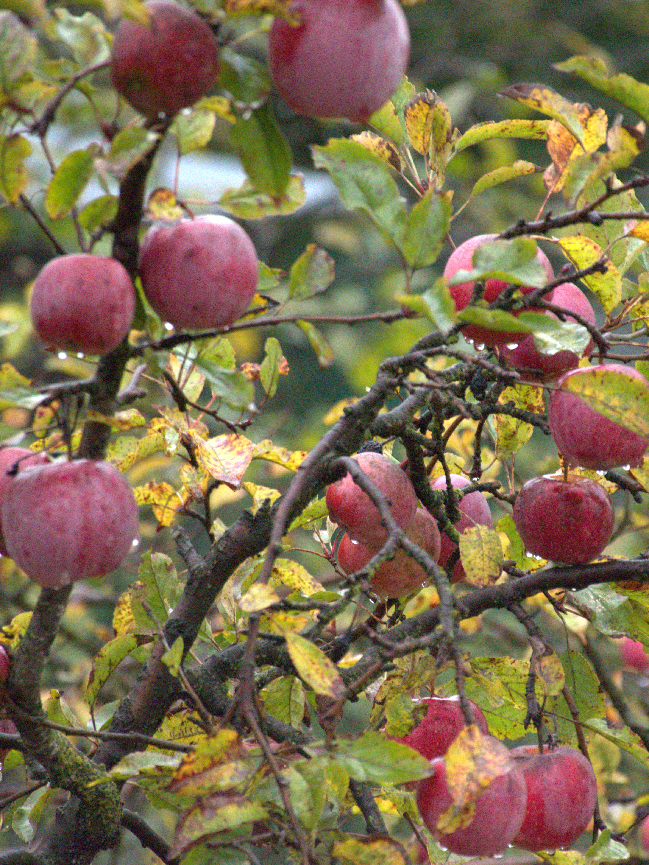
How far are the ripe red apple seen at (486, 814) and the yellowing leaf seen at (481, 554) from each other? 18.9 centimeters
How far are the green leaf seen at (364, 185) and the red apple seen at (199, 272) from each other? 14.2 centimeters
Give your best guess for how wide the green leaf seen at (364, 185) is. 3.7 centimeters
